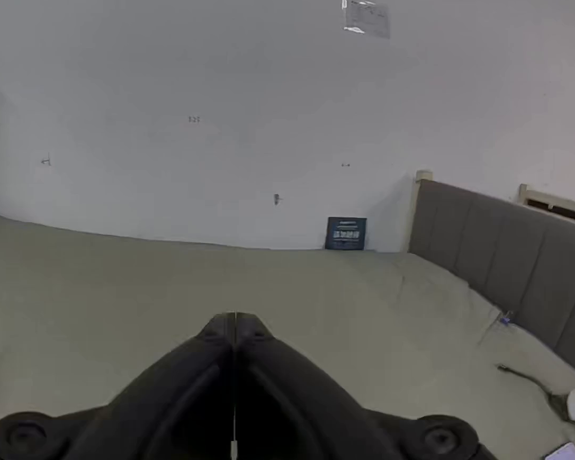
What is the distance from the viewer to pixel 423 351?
587 millimetres

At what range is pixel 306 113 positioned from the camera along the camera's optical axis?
1096mm

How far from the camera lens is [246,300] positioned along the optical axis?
29.59 inches

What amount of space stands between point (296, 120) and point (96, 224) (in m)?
0.913

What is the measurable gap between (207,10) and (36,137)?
0.891 metres

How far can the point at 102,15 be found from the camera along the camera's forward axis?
818 mm

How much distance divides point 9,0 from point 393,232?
210.2 cm

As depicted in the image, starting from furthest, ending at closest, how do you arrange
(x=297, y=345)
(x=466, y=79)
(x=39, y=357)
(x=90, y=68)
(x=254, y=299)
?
(x=466, y=79), (x=90, y=68), (x=254, y=299), (x=297, y=345), (x=39, y=357)

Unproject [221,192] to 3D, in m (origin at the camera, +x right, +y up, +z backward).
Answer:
(-0.250, 0.141, -1.121)

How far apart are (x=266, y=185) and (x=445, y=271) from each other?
725 millimetres

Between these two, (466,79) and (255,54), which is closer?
(255,54)

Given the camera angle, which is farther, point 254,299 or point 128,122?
point 128,122

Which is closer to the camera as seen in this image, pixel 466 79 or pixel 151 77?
pixel 151 77

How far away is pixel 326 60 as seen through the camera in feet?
3.440

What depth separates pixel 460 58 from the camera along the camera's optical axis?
1142 millimetres

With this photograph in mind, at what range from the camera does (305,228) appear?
4.019 feet

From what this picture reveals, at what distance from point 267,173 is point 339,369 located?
78.4cm

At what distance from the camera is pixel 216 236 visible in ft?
3.824

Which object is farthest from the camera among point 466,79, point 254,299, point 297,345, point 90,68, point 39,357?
point 466,79

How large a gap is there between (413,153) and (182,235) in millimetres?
1031

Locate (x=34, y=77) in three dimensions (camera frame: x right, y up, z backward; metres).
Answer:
(-1.041, 0.608, -0.828)

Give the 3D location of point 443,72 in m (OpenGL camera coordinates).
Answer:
(0.745, 0.678, -1.147)

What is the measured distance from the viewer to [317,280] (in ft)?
2.995
